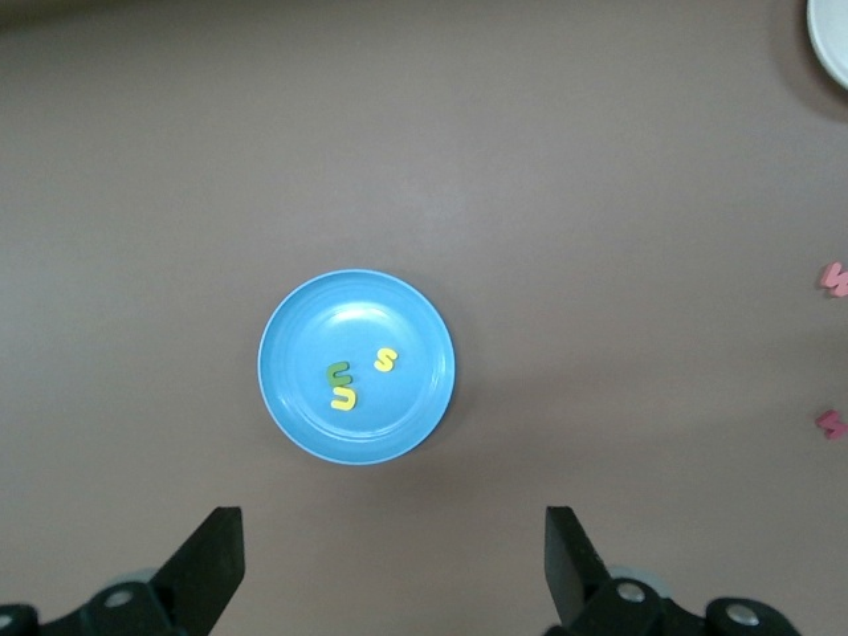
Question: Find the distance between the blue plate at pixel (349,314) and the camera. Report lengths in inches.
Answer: 20.9 inches.

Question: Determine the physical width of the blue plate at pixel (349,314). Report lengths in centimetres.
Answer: 19.7 centimetres.

